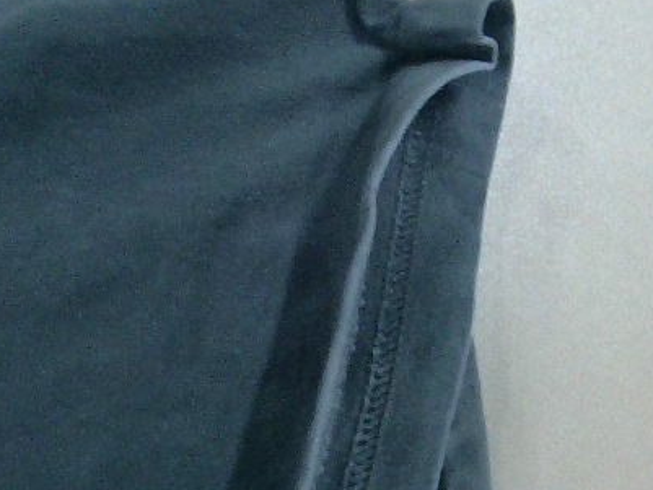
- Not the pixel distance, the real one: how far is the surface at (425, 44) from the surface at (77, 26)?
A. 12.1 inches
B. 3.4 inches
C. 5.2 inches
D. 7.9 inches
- B
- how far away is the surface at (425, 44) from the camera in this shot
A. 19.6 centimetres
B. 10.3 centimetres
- A
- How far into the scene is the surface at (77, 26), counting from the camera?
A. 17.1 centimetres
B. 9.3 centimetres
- A
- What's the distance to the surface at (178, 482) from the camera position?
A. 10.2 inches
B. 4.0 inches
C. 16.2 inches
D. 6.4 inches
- D
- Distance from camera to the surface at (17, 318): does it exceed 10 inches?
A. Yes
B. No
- B
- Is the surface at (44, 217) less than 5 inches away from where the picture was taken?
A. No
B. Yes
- A
